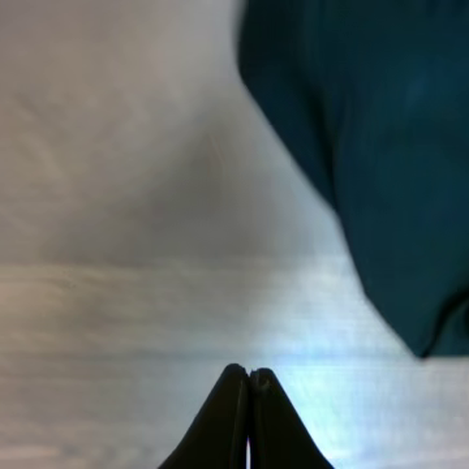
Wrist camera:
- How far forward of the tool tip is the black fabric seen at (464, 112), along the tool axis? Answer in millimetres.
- 202 millimetres
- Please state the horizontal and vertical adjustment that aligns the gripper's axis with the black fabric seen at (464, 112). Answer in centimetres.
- 13.5 centimetres right; 2.5 centimetres up
